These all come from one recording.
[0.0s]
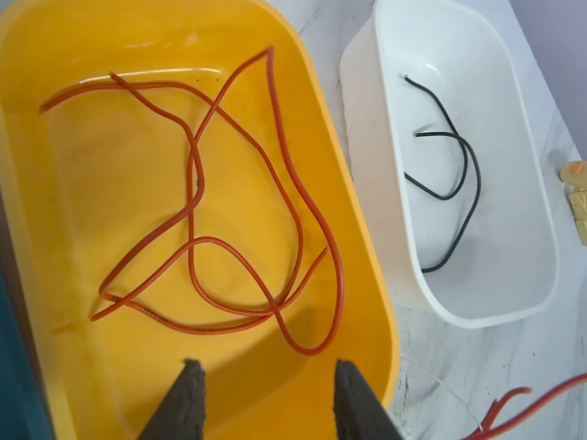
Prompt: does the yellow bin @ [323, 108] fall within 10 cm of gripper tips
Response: No.

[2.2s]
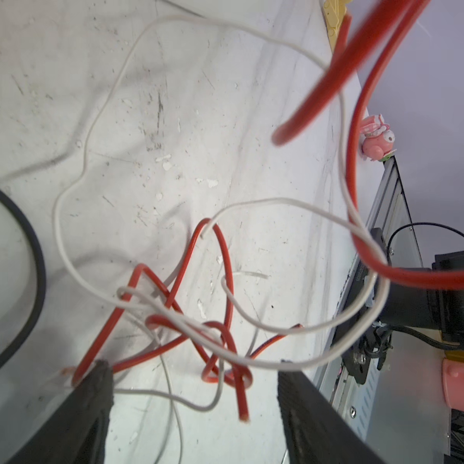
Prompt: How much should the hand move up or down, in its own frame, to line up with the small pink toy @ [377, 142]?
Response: Up by 2.5 cm.

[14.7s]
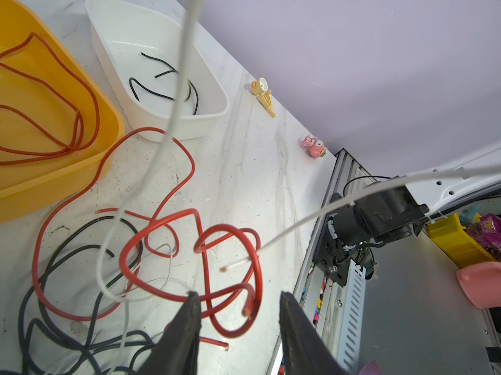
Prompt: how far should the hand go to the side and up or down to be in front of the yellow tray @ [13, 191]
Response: Left by 17.3 cm, then up by 1.1 cm.

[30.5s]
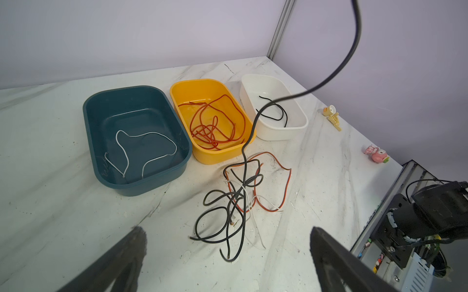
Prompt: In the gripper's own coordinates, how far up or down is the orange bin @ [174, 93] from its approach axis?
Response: Up by 0.2 cm.

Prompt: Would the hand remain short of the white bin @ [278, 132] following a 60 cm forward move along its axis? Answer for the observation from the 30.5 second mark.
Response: No.

